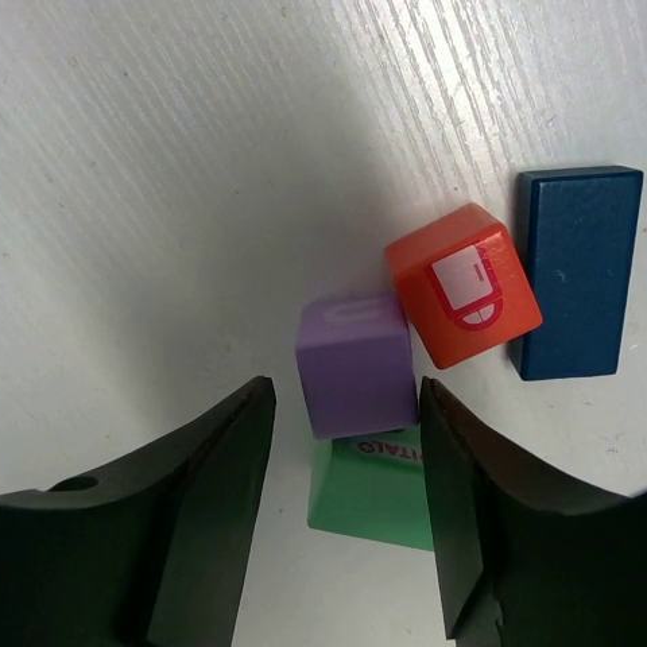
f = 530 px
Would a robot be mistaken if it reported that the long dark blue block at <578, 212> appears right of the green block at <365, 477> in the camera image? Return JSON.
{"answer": "no"}
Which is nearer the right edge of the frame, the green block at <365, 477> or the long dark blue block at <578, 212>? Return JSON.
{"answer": "the long dark blue block"}
